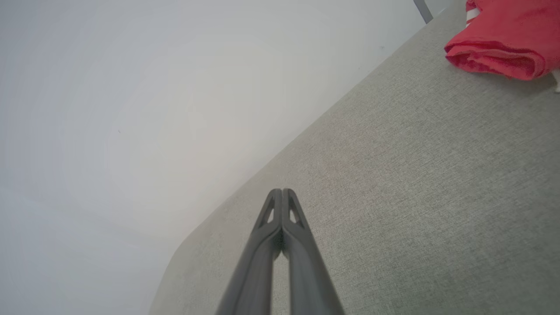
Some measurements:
the surface at <347, 129> z distance from camera ... 12.1 inches
viewer distance to the surface at <47, 124> ... 21.4 inches
the surface at <87, 109> distance from the surface at <485, 174> ... 30.2 inches
closer to viewer the surface at <87, 109> vs the surface at <440, 227> ... the surface at <440, 227>
